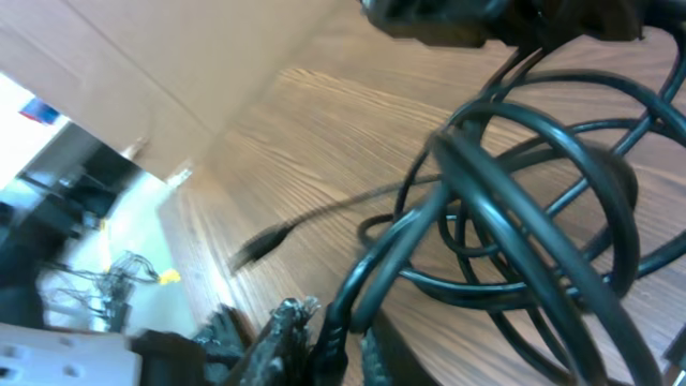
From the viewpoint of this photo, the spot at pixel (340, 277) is 39 centimeters away.
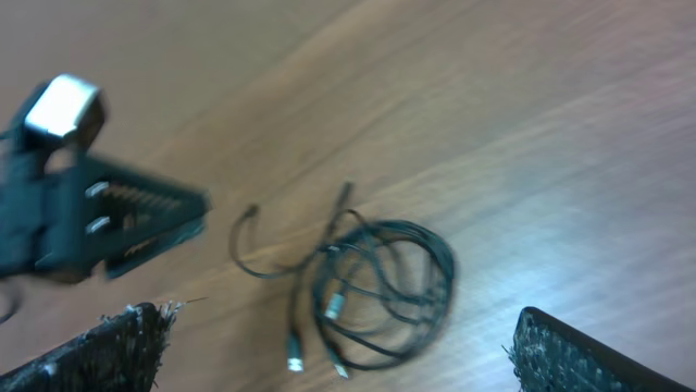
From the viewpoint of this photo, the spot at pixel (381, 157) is 46 centimeters away.
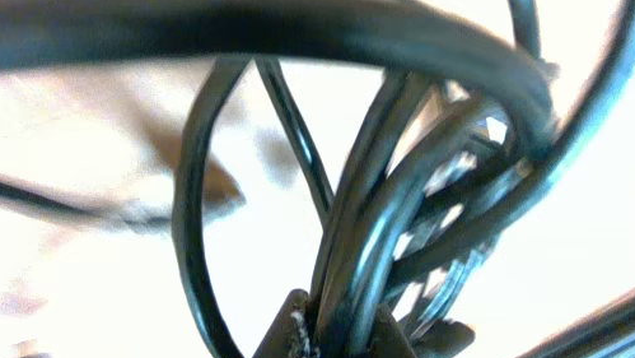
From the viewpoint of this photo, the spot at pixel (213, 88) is 13 centimeters away.
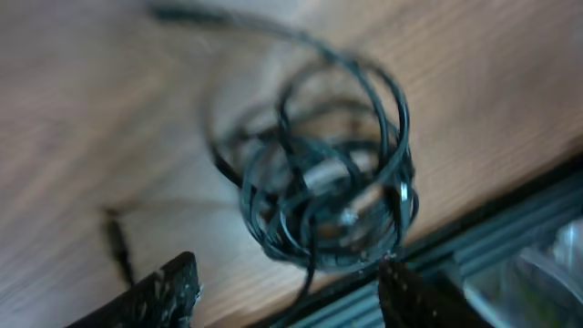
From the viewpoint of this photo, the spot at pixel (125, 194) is 18 centimeters away.
